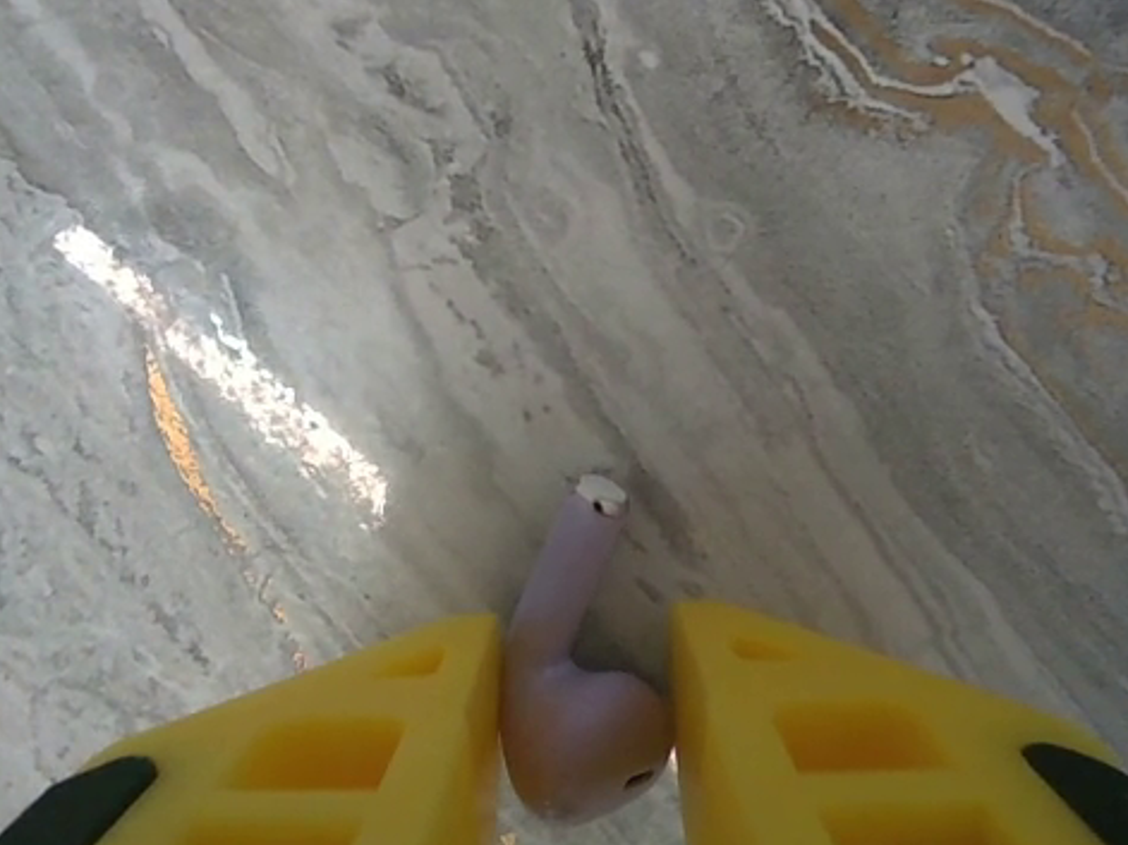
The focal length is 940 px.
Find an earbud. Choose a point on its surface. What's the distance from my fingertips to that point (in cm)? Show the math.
Where the fingertips would meet: at (586, 651), depth ≈ 9.3 cm
Earbud: at (585, 733), depth ≈ 8.6 cm
Ahead = object depth − fingertip depth = 8.6 − 9.3 = -0.7 cm
Right of the fingertips ≈ 0.0 cm
Down from the fingertips ≈ 0.5 cm
Total distance = √(ahead² + right² + down²) = √((-0.7)² + 0.0² + 0.5²) = 0.9 cm
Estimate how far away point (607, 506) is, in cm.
9.0
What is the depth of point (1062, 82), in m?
0.082
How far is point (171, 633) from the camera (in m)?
0.100
